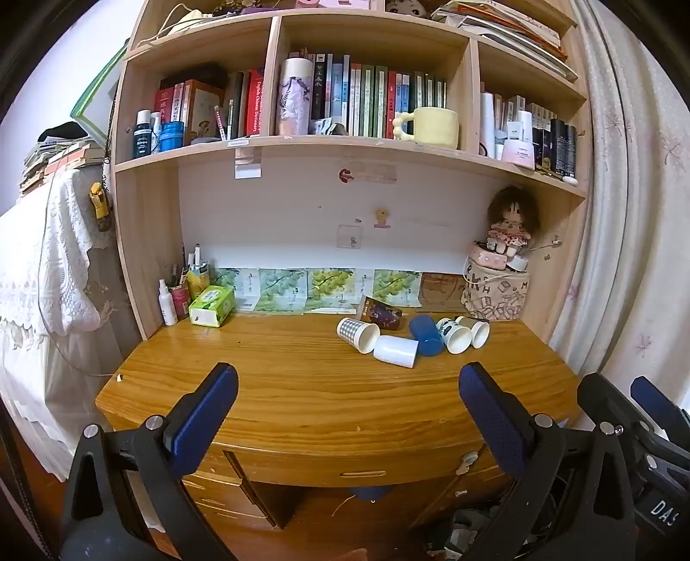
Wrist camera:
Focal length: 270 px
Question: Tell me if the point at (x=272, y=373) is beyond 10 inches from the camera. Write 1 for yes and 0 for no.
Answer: 1

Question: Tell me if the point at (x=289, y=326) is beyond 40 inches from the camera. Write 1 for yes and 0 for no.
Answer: 0

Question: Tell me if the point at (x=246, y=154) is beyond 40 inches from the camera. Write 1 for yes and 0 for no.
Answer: 0

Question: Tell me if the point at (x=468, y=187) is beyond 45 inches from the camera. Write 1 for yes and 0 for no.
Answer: 0

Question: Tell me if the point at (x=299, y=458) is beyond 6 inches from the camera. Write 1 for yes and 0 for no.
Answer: 1

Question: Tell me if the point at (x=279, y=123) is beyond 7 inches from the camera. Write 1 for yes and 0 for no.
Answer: 1

